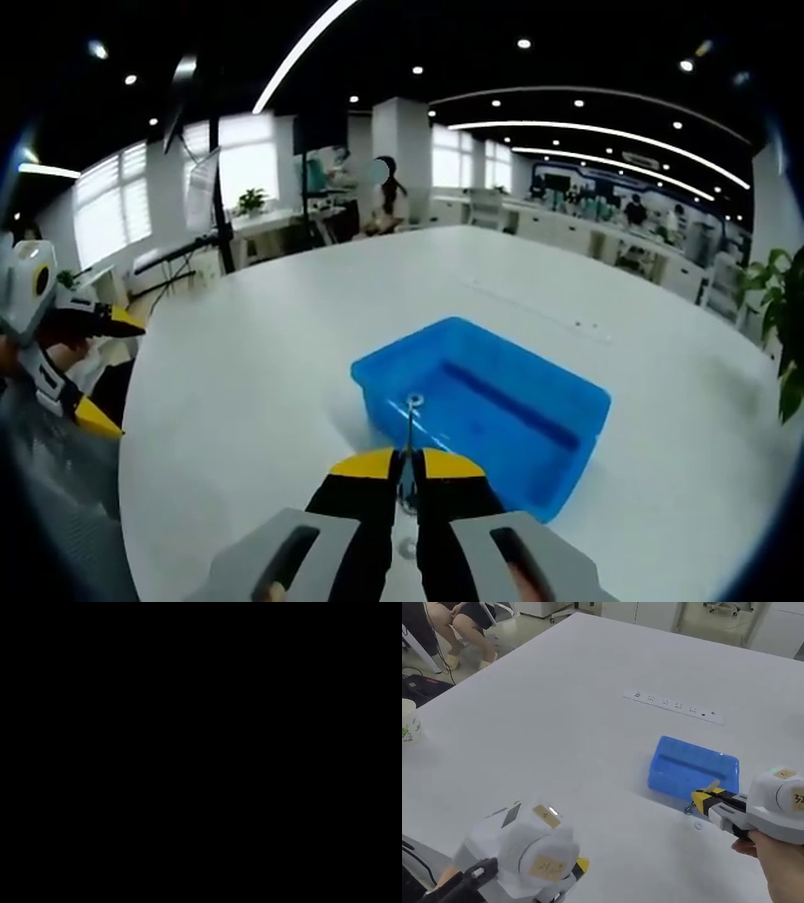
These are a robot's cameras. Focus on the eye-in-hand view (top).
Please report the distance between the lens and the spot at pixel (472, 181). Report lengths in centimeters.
Around 520.6 centimeters.

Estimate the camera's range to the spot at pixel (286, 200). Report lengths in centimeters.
Around 372.6 centimeters.

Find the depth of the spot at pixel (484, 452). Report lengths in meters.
Around 0.177 meters.

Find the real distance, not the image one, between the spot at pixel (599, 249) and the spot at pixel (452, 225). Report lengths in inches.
Around 69.9 inches.

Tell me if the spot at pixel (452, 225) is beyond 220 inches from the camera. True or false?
False.

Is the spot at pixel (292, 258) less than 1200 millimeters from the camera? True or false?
True.

